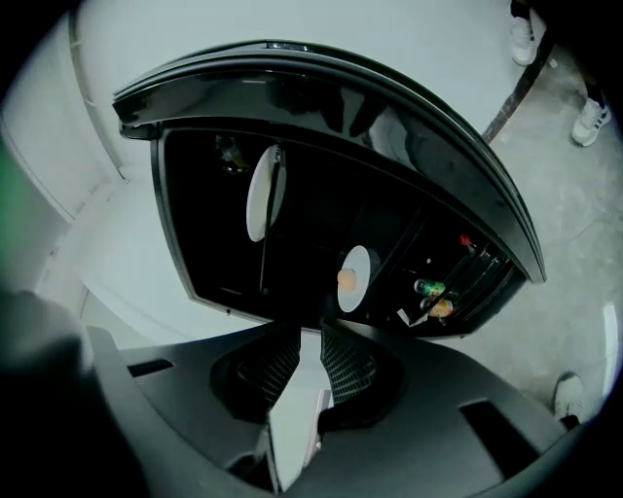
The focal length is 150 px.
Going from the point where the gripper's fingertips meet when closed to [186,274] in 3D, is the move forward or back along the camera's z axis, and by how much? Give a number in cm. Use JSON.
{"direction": "forward", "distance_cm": 12.7}

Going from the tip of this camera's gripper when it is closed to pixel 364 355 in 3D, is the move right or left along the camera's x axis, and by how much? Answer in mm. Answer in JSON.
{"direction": "right", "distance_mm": 33}

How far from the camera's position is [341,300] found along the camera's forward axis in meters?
0.347

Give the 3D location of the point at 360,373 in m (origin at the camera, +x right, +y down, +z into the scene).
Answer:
(0.026, 0.066, 0.060)

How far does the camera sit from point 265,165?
5.83 inches

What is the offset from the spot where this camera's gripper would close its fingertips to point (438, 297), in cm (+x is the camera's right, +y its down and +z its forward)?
(32.9, 7.2, 18.5)

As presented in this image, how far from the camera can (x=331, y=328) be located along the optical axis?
0.091m

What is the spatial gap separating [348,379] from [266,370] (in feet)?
0.160

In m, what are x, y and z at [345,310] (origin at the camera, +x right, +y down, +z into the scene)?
(0.077, 0.143, 0.312)

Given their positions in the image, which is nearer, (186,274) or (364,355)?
(364,355)

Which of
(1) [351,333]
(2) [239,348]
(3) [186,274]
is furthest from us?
(3) [186,274]

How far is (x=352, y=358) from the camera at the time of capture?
67 millimetres

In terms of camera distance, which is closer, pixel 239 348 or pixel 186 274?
pixel 239 348

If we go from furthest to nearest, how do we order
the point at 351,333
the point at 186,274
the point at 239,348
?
the point at 186,274 > the point at 351,333 > the point at 239,348

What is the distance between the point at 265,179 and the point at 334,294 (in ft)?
1.094

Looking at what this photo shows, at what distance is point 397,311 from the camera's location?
14.93 inches

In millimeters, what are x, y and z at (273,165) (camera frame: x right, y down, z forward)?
(-44, -96, 157)

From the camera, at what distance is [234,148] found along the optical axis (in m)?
0.151

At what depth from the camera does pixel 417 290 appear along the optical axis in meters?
0.443

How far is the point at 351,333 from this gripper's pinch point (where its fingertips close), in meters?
0.043

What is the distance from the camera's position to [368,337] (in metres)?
0.067

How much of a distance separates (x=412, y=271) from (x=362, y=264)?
1.461 ft

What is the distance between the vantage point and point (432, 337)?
0.341 metres

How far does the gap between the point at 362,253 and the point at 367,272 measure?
5.3 centimetres

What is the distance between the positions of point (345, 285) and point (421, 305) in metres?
0.322

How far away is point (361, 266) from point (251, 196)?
0.798 ft
